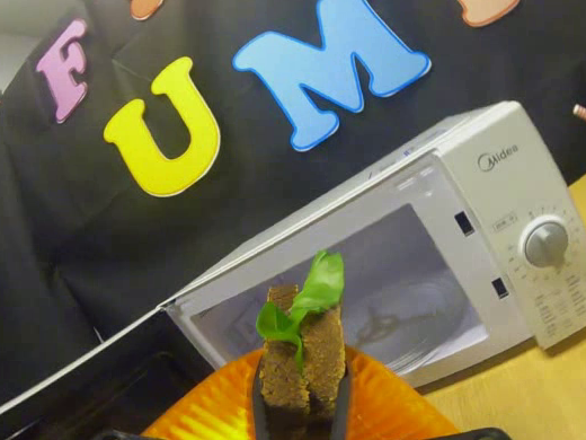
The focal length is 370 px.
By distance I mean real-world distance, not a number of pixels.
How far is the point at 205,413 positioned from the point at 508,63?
30.07 inches

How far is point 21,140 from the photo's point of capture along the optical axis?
96.4cm

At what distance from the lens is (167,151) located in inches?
32.32

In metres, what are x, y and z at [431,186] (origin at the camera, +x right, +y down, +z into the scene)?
(0.108, -0.029, 0.275)

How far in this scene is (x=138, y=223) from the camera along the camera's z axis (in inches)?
34.76

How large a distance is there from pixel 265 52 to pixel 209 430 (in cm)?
77.7

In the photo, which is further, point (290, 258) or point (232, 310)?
point (232, 310)

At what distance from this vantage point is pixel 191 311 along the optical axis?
0.357 meters

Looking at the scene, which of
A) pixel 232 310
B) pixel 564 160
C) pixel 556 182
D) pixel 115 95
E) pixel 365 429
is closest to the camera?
pixel 365 429

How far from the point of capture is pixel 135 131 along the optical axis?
2.746 feet

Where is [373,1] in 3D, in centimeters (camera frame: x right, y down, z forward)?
(16.2, -50.5, 61.3)

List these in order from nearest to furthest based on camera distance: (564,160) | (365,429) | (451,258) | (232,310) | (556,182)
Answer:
(365,429) < (556,182) < (451,258) < (232,310) < (564,160)

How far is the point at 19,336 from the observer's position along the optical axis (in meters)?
0.752

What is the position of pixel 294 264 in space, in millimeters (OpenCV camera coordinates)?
(1, 45, 324)

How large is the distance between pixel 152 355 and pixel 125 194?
0.683 meters

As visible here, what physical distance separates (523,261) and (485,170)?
0.093 metres

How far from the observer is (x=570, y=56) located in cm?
50.8

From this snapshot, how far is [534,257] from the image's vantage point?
251 mm

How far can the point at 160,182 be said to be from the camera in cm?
84.2

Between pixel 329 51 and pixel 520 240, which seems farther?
pixel 329 51

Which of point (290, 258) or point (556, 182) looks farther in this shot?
point (290, 258)

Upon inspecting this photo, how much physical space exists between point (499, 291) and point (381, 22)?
61.9 cm

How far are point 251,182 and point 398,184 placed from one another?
0.525 metres
